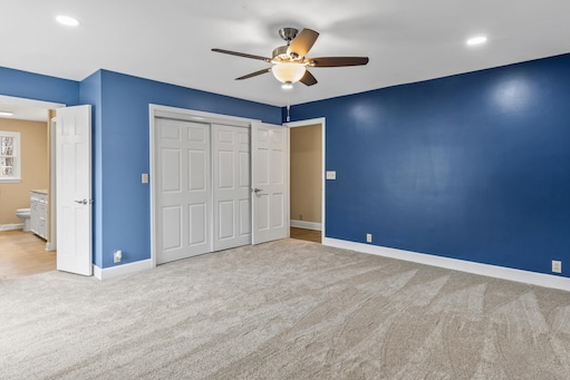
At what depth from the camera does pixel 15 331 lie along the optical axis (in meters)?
2.62

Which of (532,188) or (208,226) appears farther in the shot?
(208,226)

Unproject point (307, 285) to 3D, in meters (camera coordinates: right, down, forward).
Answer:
(0.24, 1.04, 3.67)

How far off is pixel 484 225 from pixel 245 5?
3.62 m

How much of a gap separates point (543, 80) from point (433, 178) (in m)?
1.57

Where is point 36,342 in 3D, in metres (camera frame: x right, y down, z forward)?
(-1.81, 1.11, 2.45)

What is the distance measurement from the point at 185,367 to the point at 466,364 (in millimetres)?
1799

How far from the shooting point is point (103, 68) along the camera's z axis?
386cm

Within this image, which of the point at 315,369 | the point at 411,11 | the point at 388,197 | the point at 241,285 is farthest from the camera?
the point at 388,197

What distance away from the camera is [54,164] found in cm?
509

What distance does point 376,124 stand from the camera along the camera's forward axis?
501 cm

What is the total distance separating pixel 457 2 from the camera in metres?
2.41

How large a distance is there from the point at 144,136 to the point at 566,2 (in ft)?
14.2

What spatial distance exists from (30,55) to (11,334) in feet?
8.79

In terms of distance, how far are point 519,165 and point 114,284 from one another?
4.72m

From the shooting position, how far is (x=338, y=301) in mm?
3226

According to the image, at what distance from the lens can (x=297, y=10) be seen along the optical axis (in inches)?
98.5

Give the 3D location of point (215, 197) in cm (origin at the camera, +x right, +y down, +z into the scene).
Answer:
(-108, 12, 522)

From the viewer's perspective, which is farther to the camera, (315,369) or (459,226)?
(459,226)

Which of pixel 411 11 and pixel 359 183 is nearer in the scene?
pixel 411 11

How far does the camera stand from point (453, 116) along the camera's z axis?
426 cm

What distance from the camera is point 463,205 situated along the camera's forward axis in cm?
423

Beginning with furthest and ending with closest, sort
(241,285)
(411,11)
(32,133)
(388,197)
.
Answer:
(32,133) > (388,197) > (241,285) > (411,11)
